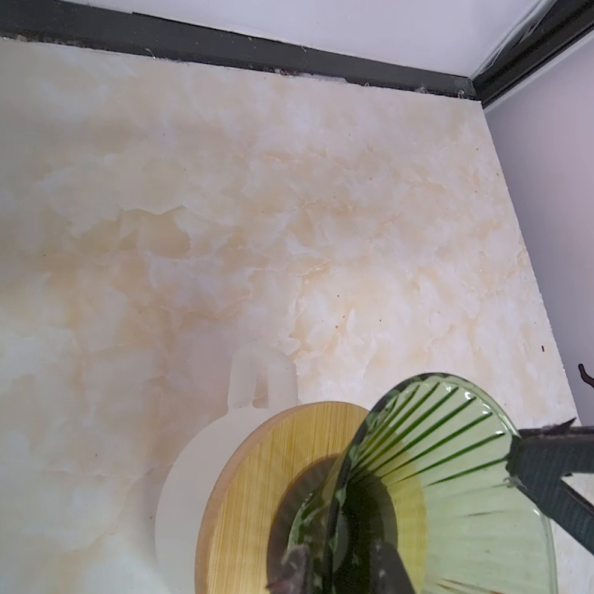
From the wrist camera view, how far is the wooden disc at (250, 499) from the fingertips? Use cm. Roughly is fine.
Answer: 5 cm.
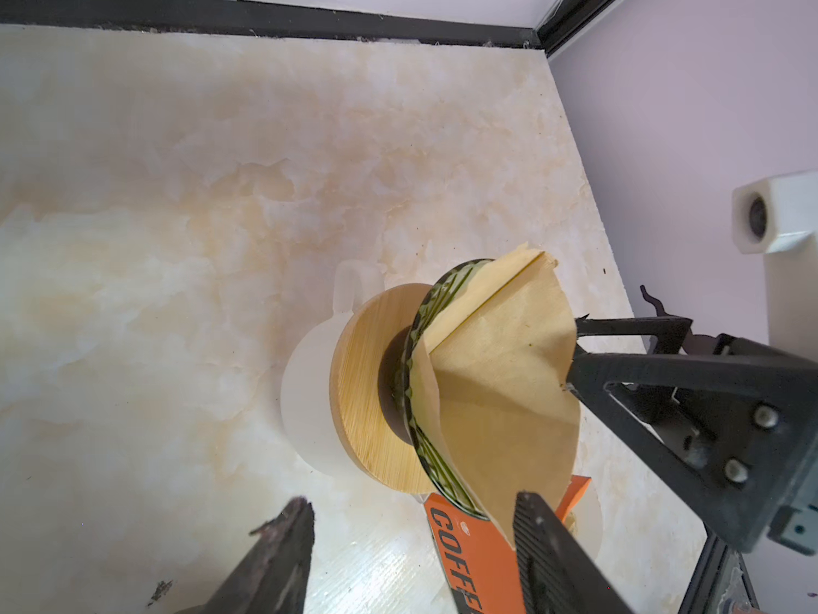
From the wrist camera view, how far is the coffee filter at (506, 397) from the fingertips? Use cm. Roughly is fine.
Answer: 8 cm.
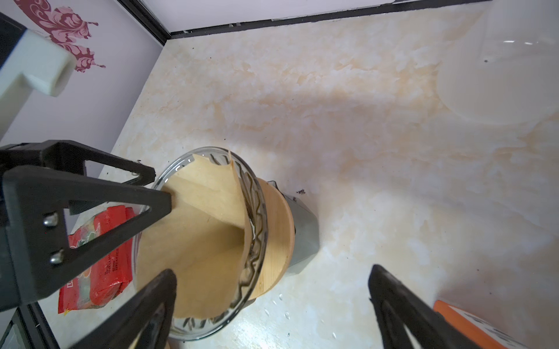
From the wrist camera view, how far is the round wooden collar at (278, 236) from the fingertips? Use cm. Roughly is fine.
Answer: 7 cm.
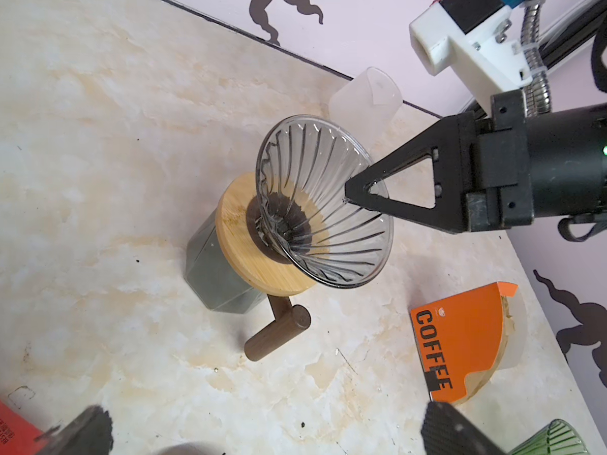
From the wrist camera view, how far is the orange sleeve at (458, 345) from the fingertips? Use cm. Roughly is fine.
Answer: 39 cm.
